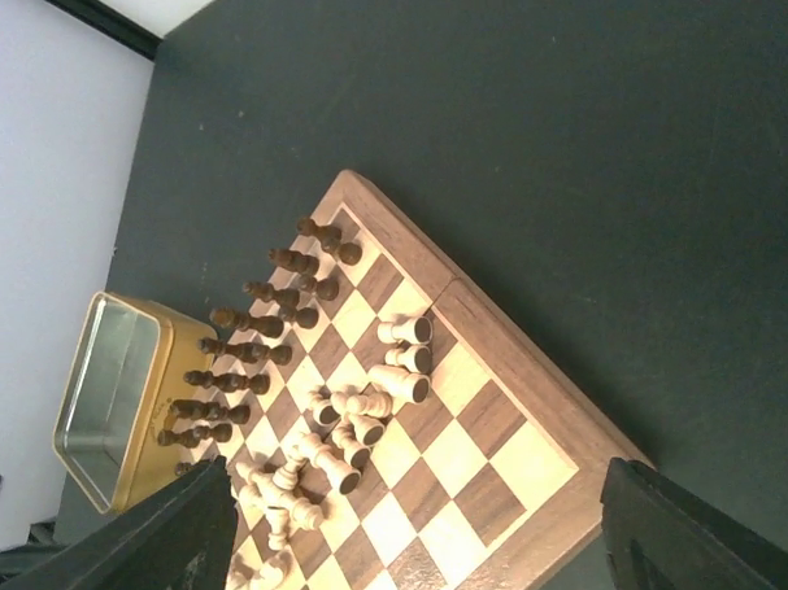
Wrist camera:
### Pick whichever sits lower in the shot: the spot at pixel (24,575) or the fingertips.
In the shot, the spot at pixel (24,575) appears lower than the fingertips.

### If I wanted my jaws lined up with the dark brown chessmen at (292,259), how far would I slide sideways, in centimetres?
Around 8.6 cm to the left.

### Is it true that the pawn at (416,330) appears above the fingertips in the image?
Yep.

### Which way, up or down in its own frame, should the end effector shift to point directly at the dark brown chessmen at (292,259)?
The gripper should go down.

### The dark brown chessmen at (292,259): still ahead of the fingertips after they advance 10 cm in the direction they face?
Yep.

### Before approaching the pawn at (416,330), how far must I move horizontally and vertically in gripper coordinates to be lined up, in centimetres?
To line the gripper up with the pawn at (416,330) in its own frame, it should move 0.1 cm to the right and 6.3 cm down.

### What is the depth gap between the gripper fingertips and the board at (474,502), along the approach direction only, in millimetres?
It's 121 mm.

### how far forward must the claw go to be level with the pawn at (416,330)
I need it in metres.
Looks like 0.184 m.

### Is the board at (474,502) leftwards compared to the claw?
Nope.

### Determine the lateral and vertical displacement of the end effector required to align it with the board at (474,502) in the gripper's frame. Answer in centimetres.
Go 3.1 cm to the right and 13.0 cm down.

